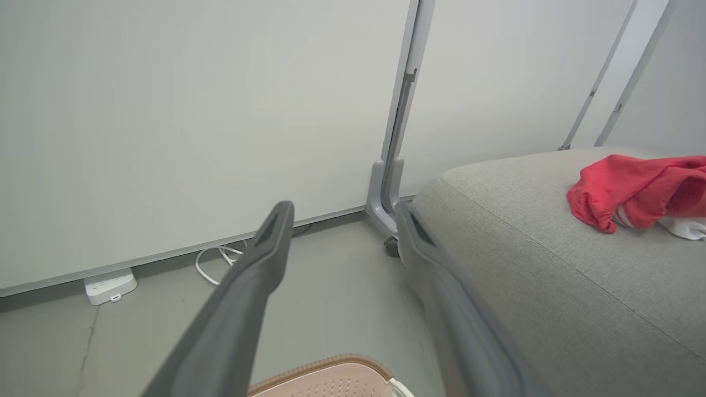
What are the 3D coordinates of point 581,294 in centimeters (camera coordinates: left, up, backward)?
(-28.9, -13.1, -32.7)

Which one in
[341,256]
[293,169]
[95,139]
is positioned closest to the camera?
[95,139]

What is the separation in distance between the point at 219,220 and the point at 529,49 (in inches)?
42.75

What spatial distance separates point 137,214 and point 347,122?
0.515 m

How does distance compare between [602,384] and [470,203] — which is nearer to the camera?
[602,384]

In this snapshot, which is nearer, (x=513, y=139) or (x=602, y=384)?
(x=602, y=384)

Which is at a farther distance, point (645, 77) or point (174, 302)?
point (645, 77)

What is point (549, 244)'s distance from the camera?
1.231 ft

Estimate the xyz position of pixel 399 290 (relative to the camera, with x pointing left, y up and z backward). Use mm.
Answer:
(-120, -262, -703)

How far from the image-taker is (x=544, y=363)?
0.358m

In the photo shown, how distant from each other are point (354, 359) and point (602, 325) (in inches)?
12.56

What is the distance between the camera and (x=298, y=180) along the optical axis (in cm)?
70.9

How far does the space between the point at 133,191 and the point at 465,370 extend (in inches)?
26.19

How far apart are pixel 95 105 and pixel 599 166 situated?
873mm

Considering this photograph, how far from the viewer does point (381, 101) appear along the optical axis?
714mm

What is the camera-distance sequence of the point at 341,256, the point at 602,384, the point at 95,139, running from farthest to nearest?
the point at 341,256 → the point at 95,139 → the point at 602,384

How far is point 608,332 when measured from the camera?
11.74 inches

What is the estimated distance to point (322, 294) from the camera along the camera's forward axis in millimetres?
666

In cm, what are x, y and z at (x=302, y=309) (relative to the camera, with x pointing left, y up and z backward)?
(11.9, -27.9, -62.6)

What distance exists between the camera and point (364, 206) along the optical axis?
34.88 inches

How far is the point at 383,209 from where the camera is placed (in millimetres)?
886

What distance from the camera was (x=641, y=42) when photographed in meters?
0.988

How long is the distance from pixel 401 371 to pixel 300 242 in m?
0.435
